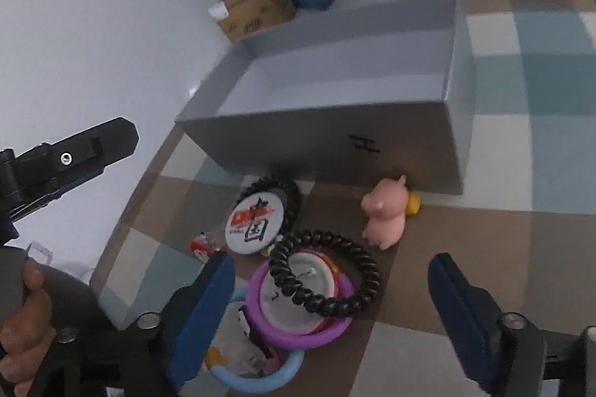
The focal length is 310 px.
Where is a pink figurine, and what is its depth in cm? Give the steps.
Pixel: (388, 204)
Endpoints: (362, 236), (408, 192)
Size in the image = √((408 - 362)² + (236 - 192)²) = 64 px
True size ≈ 3.2 cm
Distance = focal length · true size / size in the image = 310 · 3.2 / 64 = 15.5 cm
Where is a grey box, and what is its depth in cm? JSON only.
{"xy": [371, 125], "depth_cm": 13.2}
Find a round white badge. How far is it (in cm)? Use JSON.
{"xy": [255, 222], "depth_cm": 17.8}
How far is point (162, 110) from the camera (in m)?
0.998
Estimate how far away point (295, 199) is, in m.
0.188
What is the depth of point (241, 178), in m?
0.229
